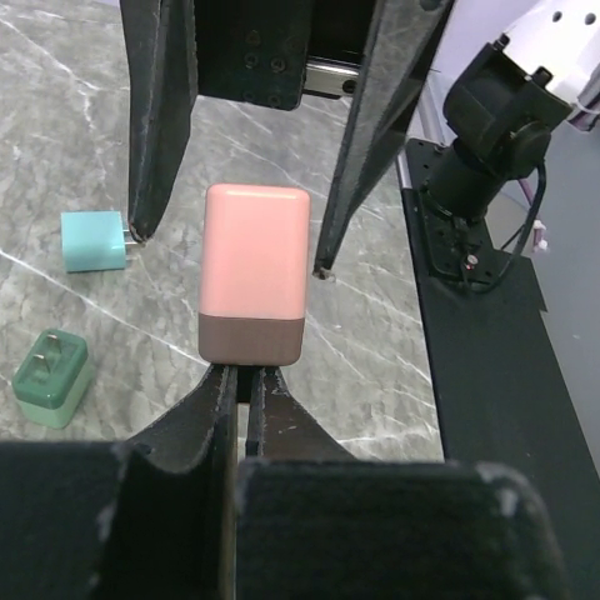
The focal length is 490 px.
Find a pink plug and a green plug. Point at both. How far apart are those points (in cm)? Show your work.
Pink plug: at (255, 274), depth ≈ 11.7 cm
Green plug: at (53, 375), depth ≈ 25.9 cm
Difference across the image ≈ 12.1 cm
Depth difference = 25.9 - 11.7 = 14.2 cm
Total distance = √(difference across the image² + depth difference²) = √(12.1² + 14.2²) = 18.7 cm
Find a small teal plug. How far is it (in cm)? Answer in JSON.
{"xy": [91, 240], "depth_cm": 34.0}
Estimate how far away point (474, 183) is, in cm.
44.1
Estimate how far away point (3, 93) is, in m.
0.452
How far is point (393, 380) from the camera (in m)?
0.362
